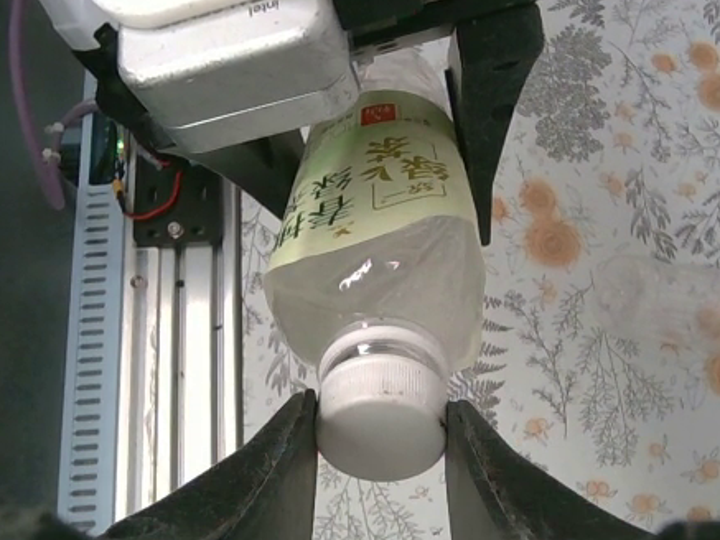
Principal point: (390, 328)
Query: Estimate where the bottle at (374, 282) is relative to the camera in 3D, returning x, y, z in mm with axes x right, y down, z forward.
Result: (-4, -12, 168)
